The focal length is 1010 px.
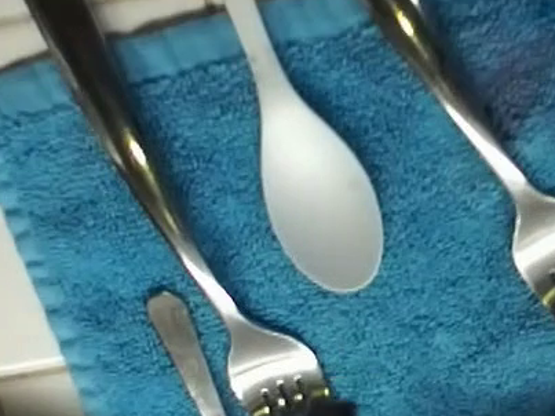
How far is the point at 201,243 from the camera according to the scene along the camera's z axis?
31.7 cm

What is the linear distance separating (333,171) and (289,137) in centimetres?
1.6

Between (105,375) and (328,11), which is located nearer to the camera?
(328,11)

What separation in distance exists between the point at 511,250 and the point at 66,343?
148 mm

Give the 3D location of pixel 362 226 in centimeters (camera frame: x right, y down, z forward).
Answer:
(2.6, 0.6, 30.2)

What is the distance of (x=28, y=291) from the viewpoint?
34.1 cm

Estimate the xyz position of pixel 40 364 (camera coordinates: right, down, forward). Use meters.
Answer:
(-0.077, 0.053, 0.350)

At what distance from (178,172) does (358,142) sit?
2.16 inches

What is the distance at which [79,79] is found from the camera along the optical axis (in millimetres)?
299

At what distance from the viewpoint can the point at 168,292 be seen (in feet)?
1.07

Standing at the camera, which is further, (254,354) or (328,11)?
(254,354)

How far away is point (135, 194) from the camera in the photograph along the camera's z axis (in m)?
0.31

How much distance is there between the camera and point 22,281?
33.9cm

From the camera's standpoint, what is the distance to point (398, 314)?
312 millimetres

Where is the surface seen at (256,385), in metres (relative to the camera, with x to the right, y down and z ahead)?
(-0.007, 0.058, 0.332)

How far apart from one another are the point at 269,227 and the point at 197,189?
0.02 m

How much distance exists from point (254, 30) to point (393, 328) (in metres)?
0.10

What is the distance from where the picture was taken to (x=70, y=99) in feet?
1.01

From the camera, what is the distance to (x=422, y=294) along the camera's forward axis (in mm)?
310

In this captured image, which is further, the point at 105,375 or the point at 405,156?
the point at 105,375
